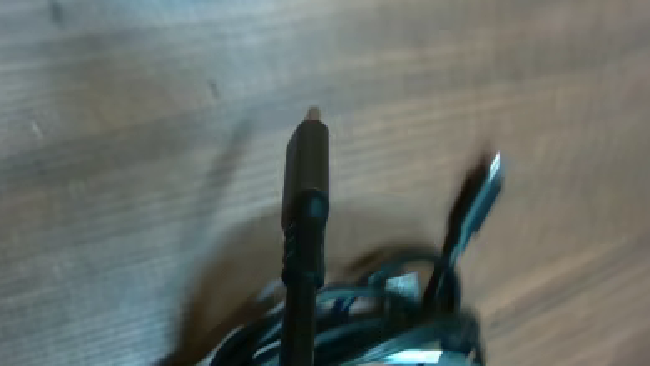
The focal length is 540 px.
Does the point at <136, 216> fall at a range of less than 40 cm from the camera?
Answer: Yes.
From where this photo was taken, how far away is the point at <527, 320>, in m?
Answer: 0.224
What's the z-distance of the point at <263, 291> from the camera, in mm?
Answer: 183
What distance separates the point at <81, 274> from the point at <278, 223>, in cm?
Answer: 6.4
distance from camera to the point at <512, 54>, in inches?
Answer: 7.7
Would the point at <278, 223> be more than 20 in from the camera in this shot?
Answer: No.
